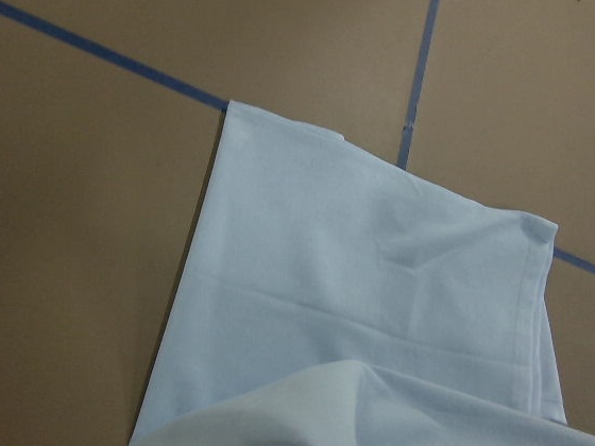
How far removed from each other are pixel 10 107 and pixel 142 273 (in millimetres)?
150

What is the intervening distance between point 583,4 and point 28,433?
0.718 m

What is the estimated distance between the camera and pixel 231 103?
41.0cm

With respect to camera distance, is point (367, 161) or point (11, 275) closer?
point (11, 275)

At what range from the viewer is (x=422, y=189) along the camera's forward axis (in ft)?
1.503

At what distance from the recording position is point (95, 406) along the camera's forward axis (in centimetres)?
32.6

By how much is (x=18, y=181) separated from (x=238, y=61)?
197mm

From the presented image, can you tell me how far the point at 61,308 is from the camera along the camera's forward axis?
332 mm

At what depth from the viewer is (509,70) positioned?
21.08 inches

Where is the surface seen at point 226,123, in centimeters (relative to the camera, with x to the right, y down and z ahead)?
(-5.8, -8.1, 40.5)

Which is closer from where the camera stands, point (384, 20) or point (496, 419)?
point (496, 419)

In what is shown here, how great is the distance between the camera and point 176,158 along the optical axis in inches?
15.13

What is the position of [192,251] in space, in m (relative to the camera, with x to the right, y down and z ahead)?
(-0.079, 0.021, 0.371)

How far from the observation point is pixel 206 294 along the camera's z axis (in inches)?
14.45

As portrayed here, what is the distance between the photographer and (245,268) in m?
0.383

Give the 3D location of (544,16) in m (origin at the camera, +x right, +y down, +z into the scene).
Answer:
(0.283, -0.237, 0.575)

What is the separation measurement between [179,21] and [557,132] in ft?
1.331

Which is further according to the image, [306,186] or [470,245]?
[470,245]

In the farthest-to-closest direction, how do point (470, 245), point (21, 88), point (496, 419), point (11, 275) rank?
point (470, 245) → point (496, 419) → point (21, 88) → point (11, 275)

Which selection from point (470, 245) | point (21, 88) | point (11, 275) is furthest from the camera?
point (470, 245)

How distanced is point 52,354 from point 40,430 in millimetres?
48

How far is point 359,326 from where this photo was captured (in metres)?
0.406

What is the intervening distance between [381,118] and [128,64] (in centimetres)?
22.4
